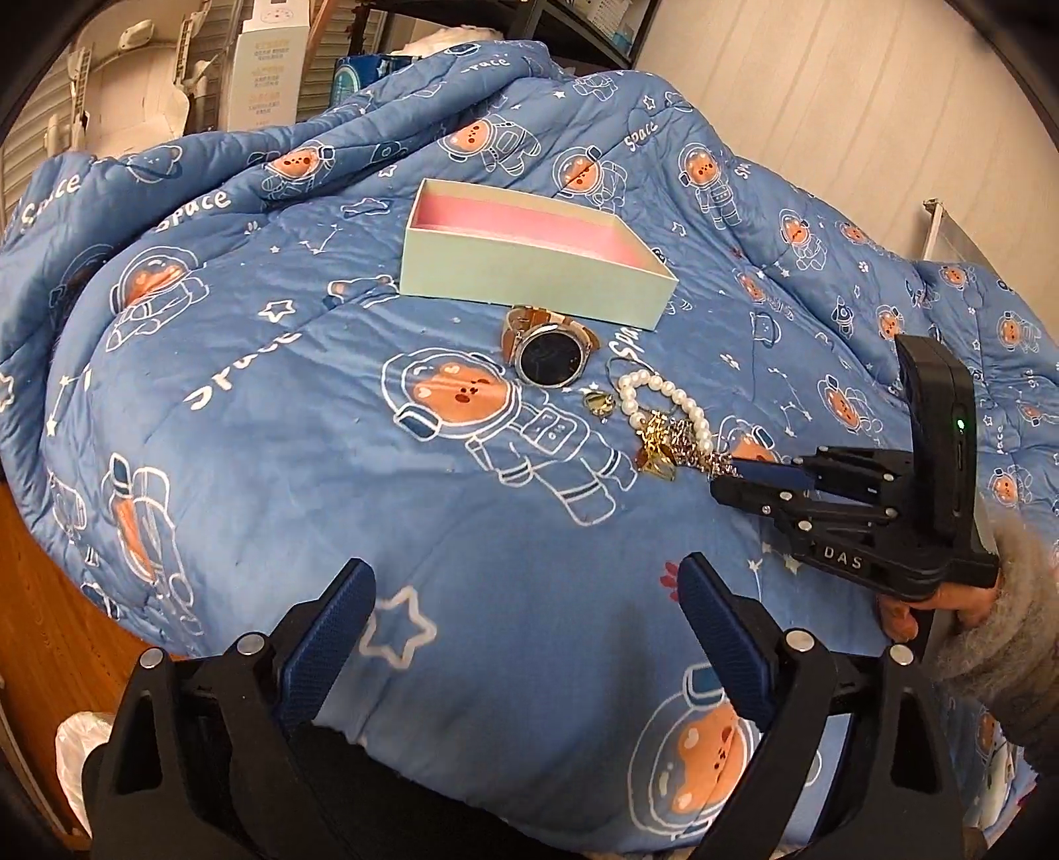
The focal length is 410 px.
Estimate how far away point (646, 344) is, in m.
0.291
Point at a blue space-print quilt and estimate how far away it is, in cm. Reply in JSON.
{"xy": [218, 365], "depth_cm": 15.5}
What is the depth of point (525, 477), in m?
0.171
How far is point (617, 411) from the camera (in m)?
0.227
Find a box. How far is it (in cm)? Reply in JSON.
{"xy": [476, 243], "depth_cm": 23.2}
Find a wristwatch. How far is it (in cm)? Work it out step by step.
Pixel: (549, 347)
Endpoints: (502, 334), (587, 363)
Apparent span = sqrt((587 - 502)**2 + (363 - 334)**2) = 90 px
True span ~ 5.1 cm
Distance from the camera = focal length * true span / apparent span = 410 * 5.1 / 90 = 23.2 cm
